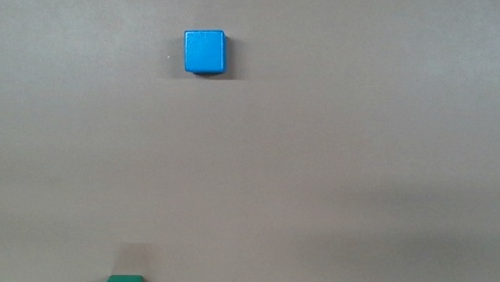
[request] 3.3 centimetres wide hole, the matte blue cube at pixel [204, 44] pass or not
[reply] no
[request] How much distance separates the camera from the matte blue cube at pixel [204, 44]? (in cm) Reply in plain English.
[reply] I'd estimate 48.8 centimetres.
